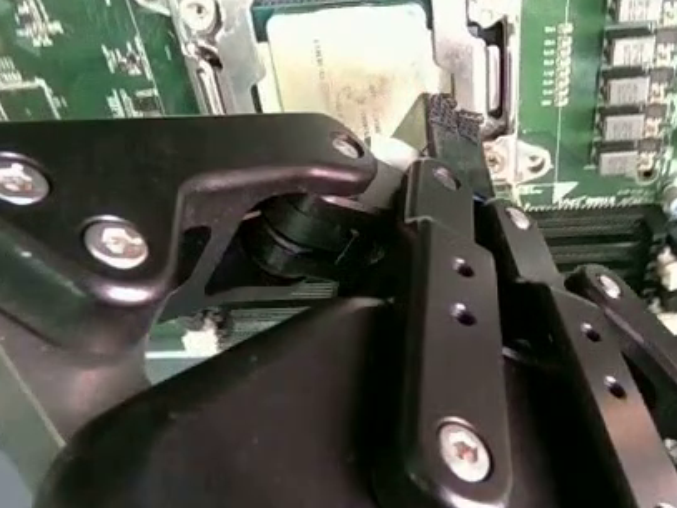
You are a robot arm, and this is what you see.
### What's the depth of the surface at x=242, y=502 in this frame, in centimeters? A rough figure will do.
6 cm.

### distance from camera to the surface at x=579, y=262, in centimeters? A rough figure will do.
20 cm.

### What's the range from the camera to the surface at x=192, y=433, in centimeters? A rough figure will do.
6 cm.

